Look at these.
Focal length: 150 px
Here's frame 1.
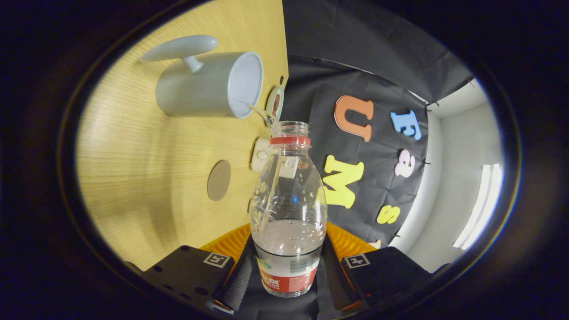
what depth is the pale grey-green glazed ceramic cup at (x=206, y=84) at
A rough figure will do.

78 millimetres

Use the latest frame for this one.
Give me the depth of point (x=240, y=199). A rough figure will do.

457 millimetres

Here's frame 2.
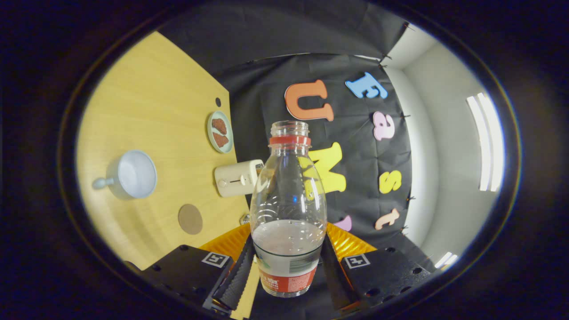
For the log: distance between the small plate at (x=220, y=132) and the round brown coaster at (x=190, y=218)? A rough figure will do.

452 millimetres

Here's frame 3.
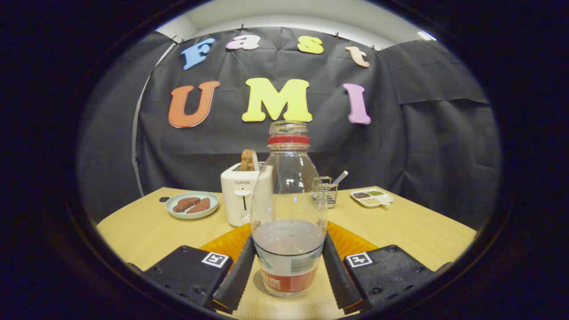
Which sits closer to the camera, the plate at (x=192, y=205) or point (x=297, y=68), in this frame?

the plate at (x=192, y=205)

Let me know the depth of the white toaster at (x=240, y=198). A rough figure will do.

302 millimetres

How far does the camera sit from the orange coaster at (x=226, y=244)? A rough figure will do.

88 millimetres

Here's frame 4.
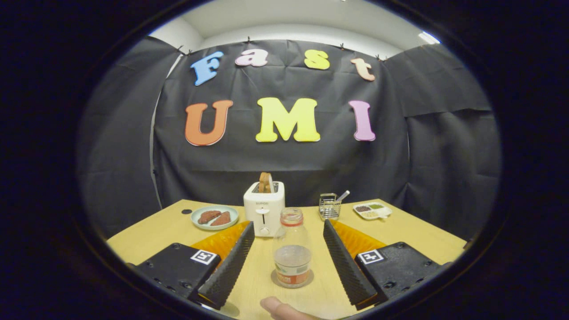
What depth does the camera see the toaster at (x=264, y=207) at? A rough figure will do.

381 millimetres

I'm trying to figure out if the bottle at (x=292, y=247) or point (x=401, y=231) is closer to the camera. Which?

the bottle at (x=292, y=247)

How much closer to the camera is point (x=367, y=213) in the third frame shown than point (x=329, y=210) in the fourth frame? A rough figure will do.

116 millimetres

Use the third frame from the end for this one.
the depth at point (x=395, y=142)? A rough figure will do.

954 millimetres

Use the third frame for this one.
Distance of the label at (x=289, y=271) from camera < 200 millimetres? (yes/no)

yes

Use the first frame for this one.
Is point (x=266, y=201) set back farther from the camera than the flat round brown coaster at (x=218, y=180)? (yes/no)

no

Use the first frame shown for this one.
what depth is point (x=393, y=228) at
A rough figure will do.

1017 millimetres

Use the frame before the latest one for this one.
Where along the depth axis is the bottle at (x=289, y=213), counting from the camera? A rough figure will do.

91 millimetres

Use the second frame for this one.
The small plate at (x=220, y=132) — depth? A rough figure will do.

597 millimetres

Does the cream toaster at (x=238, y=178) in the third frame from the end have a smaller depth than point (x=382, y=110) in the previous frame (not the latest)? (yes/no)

yes

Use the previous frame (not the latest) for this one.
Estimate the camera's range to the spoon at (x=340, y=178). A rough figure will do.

423 millimetres

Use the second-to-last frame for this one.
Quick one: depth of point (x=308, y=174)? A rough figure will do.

100 millimetres

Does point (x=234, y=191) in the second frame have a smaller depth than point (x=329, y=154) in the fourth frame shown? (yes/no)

yes

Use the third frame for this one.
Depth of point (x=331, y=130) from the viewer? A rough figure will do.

704 millimetres

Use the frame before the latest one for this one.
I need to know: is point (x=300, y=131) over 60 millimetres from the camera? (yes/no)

yes

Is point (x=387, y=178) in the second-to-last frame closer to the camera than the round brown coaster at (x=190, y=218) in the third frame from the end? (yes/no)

no

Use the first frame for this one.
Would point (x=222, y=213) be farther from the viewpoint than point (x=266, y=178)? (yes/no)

yes

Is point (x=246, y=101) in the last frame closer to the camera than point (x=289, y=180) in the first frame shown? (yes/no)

no

